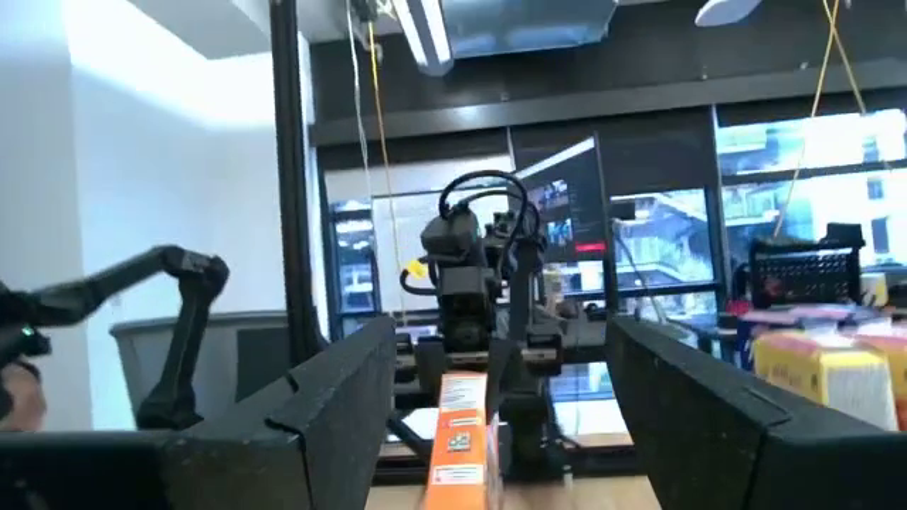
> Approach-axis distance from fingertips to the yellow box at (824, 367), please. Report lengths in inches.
5.5
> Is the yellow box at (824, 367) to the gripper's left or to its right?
right
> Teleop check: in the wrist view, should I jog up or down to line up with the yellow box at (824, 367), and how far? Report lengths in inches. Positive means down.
4.2
